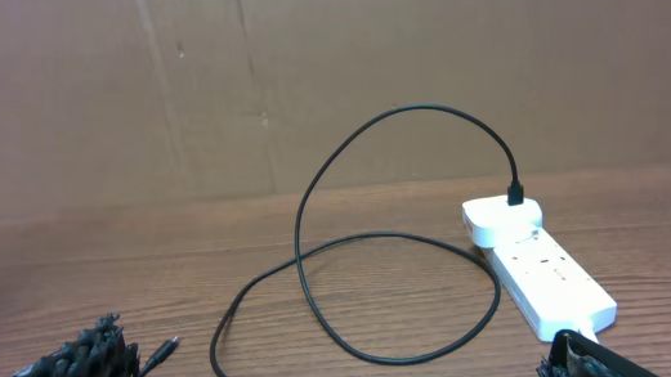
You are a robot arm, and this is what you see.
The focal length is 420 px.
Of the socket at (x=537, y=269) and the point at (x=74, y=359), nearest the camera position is the point at (x=74, y=359).
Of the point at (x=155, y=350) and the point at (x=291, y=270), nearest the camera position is the point at (x=155, y=350).
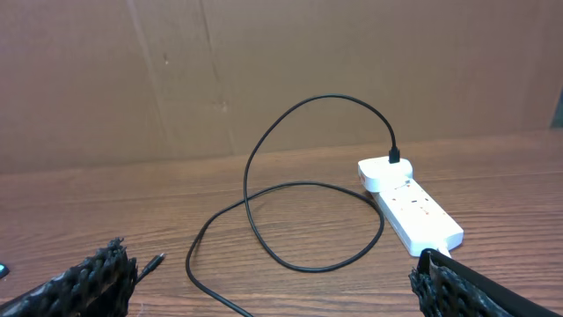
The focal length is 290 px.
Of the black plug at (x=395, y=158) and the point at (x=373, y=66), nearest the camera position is the black plug at (x=395, y=158).
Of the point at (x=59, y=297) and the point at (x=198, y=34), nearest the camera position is the point at (x=59, y=297).
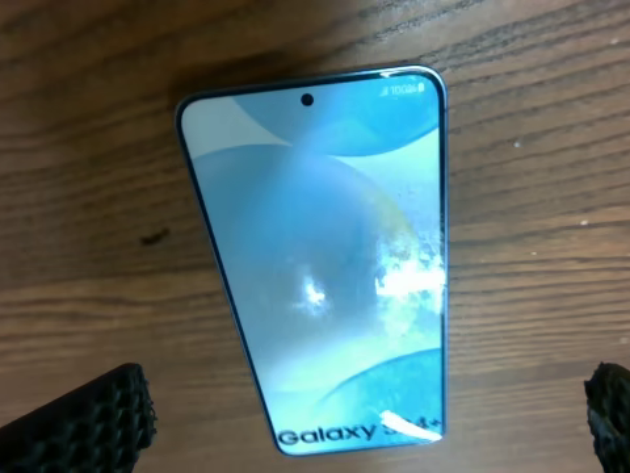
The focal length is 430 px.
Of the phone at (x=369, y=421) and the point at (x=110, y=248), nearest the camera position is the point at (x=110, y=248).
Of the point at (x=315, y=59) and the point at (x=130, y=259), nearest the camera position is the point at (x=315, y=59).
